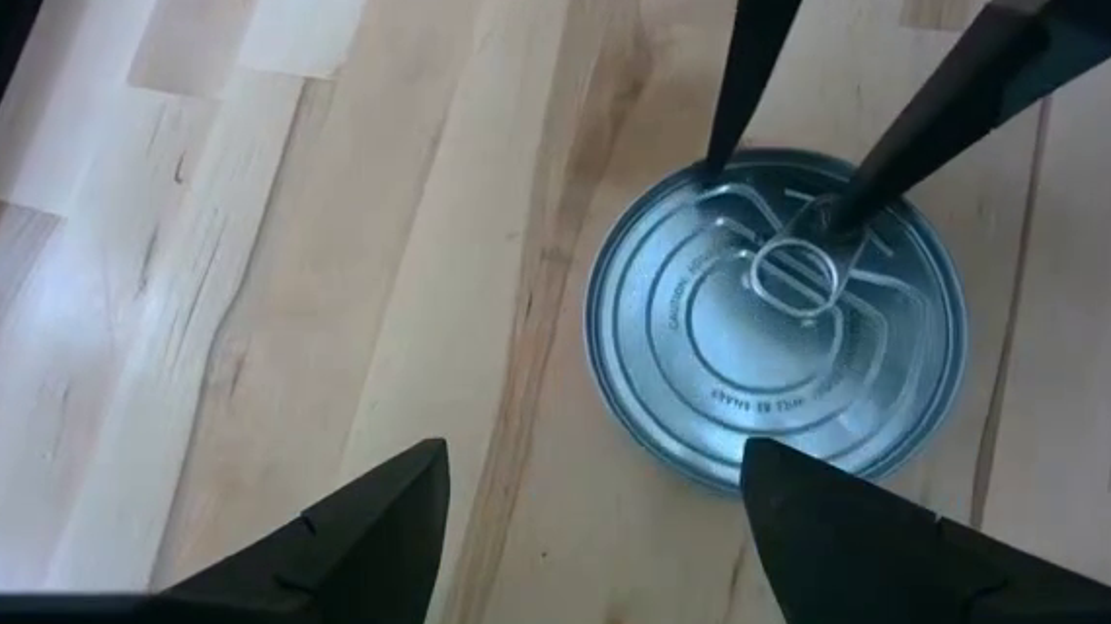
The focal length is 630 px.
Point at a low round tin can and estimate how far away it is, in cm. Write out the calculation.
Position in the image: (733, 361)
Endpoints: (588, 334), (964, 299)
Span in pixels = √((964 - 588)² + (334 - 299)²) = 378 px
Real span ≈ 8.6 cm
Depth = focal length × real span / span in pixels = 630 × 8.6 / 378 = 14.3 cm
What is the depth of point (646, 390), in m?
0.15
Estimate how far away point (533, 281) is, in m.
0.19
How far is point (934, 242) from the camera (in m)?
0.14
